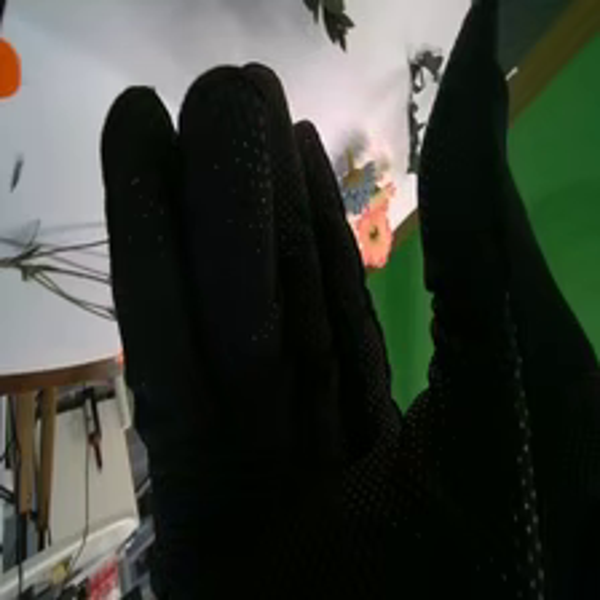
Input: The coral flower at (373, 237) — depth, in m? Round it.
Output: 0.34
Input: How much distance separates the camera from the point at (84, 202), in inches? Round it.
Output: 6
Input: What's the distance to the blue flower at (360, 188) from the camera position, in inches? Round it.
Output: 10
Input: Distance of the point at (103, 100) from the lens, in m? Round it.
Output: 0.12
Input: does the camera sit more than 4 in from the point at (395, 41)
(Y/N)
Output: Y.
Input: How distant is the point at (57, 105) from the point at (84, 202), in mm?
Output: 38
